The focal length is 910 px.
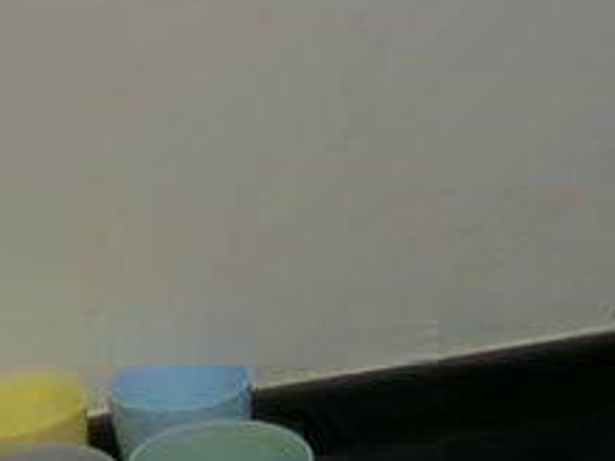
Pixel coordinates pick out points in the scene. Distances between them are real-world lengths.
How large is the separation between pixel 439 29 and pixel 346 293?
148mm

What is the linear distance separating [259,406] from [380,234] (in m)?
0.117

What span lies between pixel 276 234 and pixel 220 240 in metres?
0.032

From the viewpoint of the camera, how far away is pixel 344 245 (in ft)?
1.753

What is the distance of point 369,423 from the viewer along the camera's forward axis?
0.543m

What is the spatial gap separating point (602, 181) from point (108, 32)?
297 mm

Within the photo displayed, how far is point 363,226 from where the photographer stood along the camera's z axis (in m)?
0.537

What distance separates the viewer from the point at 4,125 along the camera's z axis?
45.4 cm

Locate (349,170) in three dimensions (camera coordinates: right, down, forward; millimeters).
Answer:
(20, -32, 528)

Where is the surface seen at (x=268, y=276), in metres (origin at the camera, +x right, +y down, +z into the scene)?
(-0.023, 0.026, 0.521)

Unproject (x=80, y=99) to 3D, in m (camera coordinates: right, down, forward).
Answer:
(-0.116, -0.068, 0.467)

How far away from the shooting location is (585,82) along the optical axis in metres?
0.569

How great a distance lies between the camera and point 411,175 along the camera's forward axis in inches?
21.31

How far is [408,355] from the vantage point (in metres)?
0.561

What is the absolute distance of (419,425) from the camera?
21.84 inches

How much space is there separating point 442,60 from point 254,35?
10.5 centimetres

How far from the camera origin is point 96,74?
468 millimetres

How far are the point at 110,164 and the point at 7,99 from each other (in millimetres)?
64
